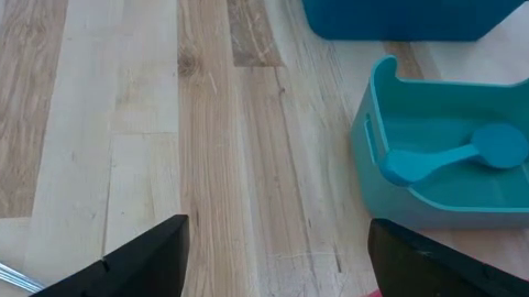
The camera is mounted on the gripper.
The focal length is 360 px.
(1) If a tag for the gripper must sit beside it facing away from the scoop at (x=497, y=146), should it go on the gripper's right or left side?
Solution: left
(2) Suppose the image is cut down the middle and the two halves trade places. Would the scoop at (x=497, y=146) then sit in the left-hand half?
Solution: yes
